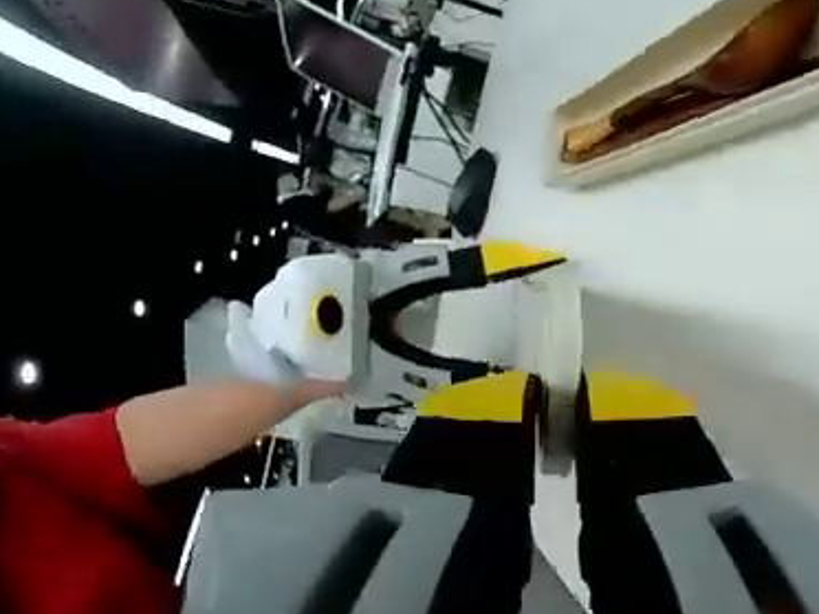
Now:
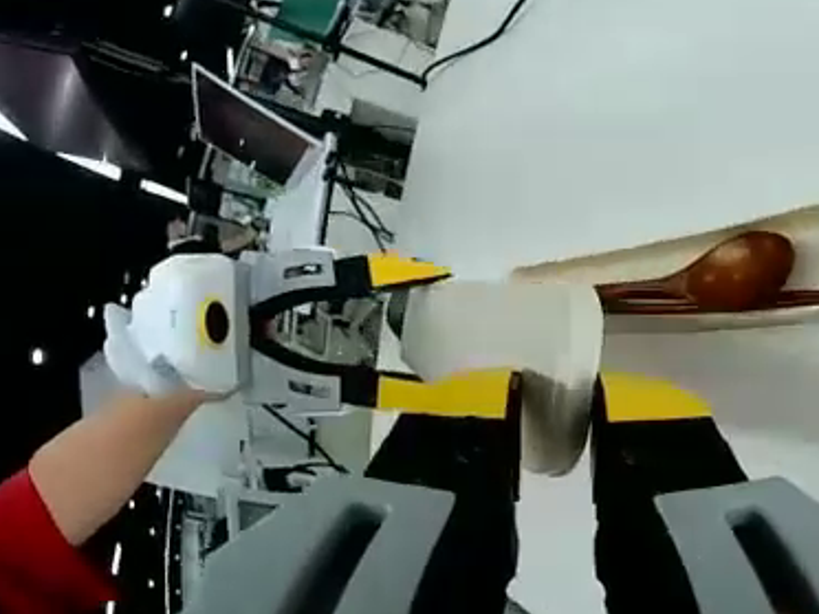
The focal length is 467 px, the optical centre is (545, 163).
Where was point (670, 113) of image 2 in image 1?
out of view
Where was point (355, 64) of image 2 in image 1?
[459, 10]
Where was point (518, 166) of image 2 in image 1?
[573, 33]
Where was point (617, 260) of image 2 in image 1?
[643, 78]
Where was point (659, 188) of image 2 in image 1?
[692, 3]
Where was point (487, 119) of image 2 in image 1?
[552, 4]
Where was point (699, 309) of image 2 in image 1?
[724, 109]
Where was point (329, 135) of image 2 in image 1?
[409, 45]
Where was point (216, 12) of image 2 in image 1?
out of view
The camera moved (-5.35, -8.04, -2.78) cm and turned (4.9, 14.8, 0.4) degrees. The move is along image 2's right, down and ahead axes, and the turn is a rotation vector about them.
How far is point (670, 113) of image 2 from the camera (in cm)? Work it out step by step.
In image 1: out of view, so can't triangulate
Depth ≈ 28.7 cm
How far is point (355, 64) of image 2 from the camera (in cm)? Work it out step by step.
In image 1: (459, 10)
Lens distortion: too large to triangulate
Depth ≈ 190.6 cm
